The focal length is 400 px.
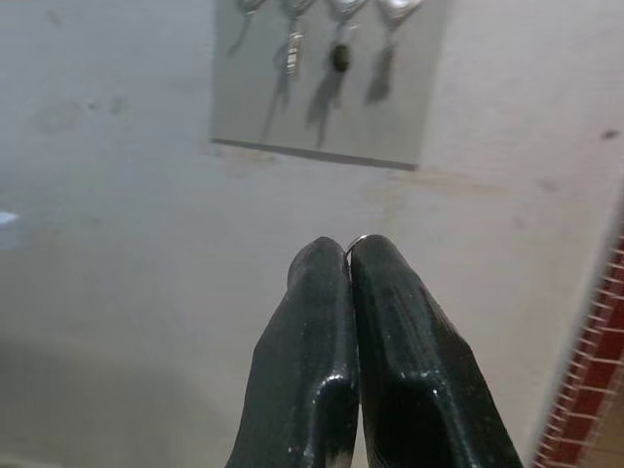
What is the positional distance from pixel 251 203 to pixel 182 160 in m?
0.120

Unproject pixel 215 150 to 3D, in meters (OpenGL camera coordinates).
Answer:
(-0.141, 0.117, -0.574)

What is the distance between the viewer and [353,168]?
54.6cm

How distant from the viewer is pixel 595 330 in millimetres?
561

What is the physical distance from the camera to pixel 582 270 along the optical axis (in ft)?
1.814

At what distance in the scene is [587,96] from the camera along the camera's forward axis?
19.01 inches

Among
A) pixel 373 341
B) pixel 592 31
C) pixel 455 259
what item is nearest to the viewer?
pixel 373 341

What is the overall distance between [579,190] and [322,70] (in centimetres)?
37.0

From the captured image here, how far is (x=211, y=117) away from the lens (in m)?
0.559

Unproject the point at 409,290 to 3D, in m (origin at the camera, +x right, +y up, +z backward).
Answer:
(0.017, -0.010, -0.071)

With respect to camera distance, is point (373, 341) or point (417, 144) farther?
point (417, 144)

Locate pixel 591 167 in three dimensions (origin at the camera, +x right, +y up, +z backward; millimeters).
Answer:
(356, 83, -508)

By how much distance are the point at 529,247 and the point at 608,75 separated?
228 mm

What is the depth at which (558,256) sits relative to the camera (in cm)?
55.2

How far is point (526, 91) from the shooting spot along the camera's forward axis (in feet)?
1.603

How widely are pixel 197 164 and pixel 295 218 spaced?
16.7 centimetres

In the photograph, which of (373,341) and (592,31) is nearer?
(373,341)

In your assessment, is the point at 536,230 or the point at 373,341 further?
the point at 536,230

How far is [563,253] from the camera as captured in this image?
0.549 metres

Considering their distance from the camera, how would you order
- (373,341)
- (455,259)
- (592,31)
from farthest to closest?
1. (455,259)
2. (592,31)
3. (373,341)

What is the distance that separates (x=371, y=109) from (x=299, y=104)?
9.5cm

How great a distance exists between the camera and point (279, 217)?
59.0 cm

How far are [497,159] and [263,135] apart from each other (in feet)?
1.030
